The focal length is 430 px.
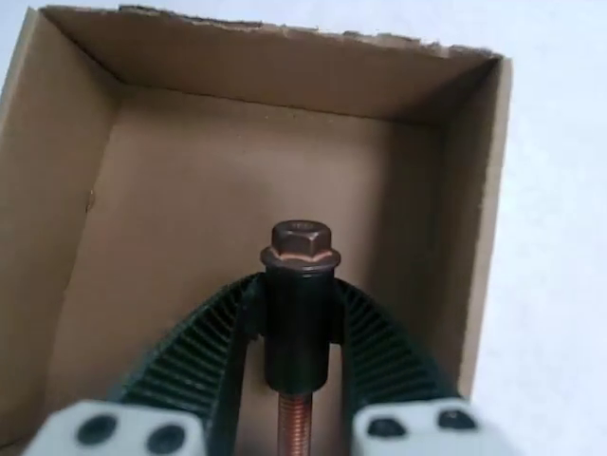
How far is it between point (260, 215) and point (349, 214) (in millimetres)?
37

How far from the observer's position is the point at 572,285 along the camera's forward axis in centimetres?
16.0

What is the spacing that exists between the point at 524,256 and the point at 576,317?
2.8 centimetres

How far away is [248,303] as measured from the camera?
0.116 m

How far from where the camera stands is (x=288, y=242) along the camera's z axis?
0.381 ft

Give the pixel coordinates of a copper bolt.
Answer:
(301, 245)

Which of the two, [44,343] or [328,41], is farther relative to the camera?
[44,343]

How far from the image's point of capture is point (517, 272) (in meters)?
0.163

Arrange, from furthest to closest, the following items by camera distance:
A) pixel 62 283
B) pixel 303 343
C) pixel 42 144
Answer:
pixel 62 283 → pixel 42 144 → pixel 303 343

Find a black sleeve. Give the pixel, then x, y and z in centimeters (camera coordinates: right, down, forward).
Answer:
(299, 314), at (-0.4, 2.4, 11.8)

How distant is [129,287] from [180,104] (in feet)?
0.266

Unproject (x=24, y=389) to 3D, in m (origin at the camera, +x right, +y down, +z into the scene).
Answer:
(-0.109, 0.061, 0.162)

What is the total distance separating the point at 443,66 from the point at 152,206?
0.415 ft

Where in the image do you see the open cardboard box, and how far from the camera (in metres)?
[96, 142], 0.183 metres

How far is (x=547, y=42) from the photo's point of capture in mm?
176

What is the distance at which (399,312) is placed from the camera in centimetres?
16.3

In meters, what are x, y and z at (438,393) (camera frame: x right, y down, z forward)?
(0.025, 0.032, 0.084)

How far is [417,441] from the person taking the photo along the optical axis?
0.232 feet

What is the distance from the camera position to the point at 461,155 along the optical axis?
0.147 metres

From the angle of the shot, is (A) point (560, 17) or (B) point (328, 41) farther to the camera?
(A) point (560, 17)
